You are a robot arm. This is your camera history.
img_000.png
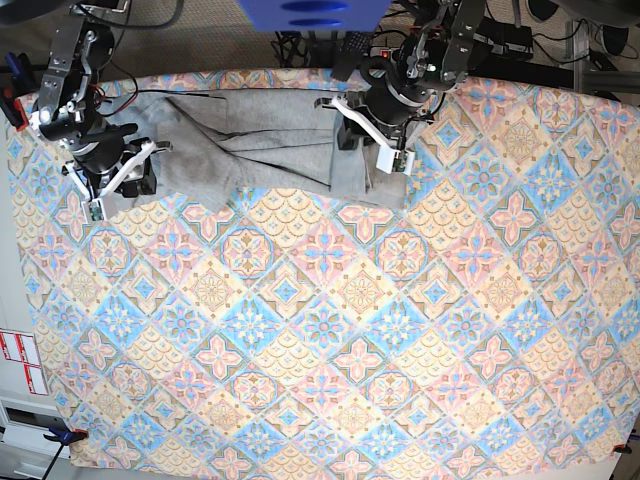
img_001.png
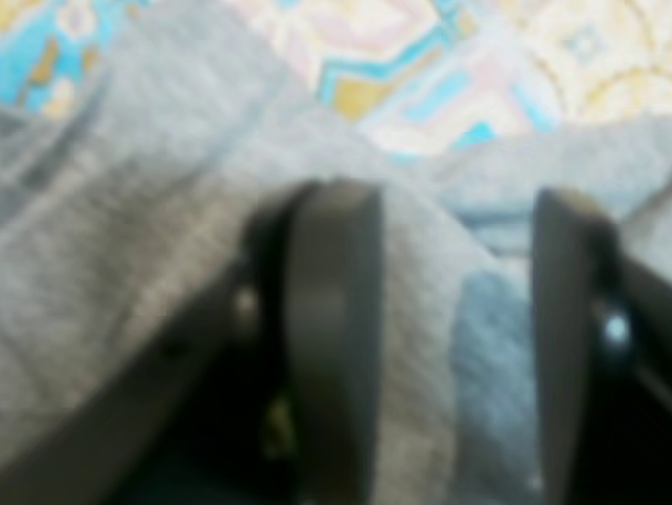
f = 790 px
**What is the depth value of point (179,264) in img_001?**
20.3 centimetres or so.

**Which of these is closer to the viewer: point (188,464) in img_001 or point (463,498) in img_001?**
Pretty sure it's point (188,464) in img_001.

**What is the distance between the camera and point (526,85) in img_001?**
Approximately 20.6 centimetres.

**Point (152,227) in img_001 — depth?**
20.4 centimetres or so.

